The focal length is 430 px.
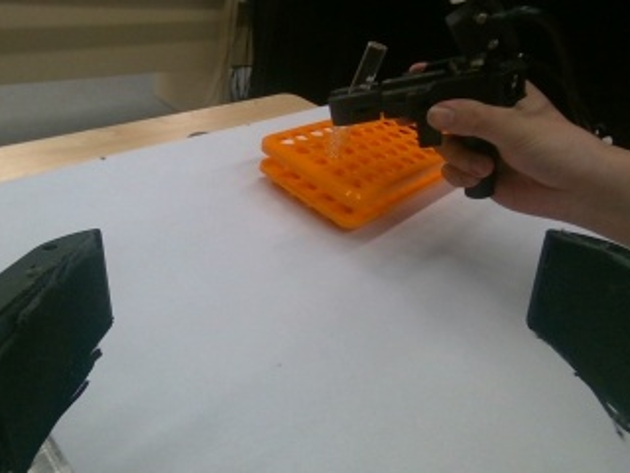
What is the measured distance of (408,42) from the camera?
1.197 m

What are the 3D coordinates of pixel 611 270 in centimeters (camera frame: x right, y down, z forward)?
(5.4, 0.6, 8.3)

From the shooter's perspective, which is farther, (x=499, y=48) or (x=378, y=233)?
(x=378, y=233)

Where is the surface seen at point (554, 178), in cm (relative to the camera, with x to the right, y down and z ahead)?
(17.1, -4.2, 32.5)

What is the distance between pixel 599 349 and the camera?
0.084m

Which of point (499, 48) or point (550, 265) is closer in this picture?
point (550, 265)

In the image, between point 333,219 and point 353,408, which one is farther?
point 333,219

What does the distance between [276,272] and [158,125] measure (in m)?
0.316

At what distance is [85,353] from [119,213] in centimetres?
30.2

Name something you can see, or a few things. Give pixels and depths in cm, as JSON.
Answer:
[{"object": "tube", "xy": [369, 64], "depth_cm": 35.1}, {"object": "rack", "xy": [349, 186], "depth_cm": 37.3}]

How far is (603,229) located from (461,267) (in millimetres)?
108

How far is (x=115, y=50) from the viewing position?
57.70 inches

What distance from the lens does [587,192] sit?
32.3 cm

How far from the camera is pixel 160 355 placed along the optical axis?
0.823 ft

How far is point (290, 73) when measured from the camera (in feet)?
4.854

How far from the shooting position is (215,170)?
441 mm

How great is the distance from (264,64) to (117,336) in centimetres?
137.1

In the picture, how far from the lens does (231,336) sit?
276mm
